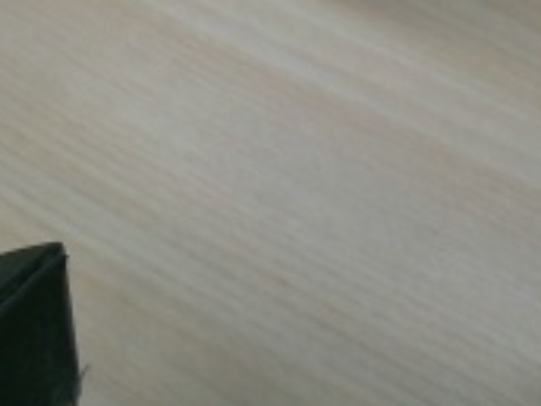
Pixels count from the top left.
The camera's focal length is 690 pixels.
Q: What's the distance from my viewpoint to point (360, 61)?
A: Its depth is about 148 millimetres.
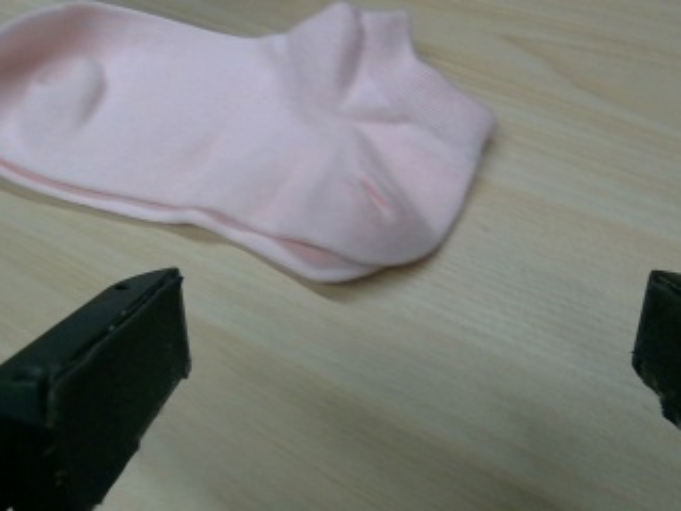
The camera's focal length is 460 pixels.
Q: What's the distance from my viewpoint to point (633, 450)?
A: Its depth is about 112 millimetres.
